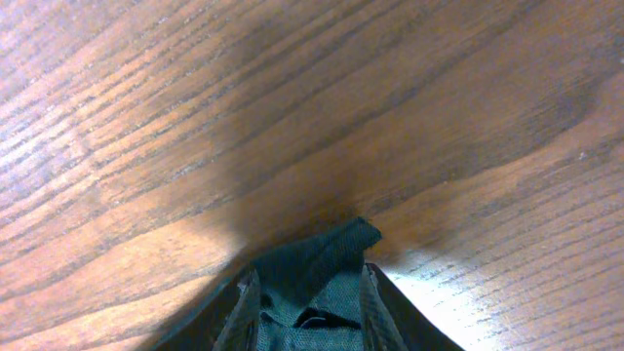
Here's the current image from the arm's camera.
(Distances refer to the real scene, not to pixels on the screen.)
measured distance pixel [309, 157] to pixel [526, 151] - 7.3 cm
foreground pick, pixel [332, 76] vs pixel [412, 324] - pixel [412, 324]
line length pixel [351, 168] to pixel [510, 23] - 6.9 cm
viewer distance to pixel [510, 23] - 10.1 cm
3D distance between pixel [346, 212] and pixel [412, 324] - 5.6 cm
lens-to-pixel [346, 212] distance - 11.5 cm
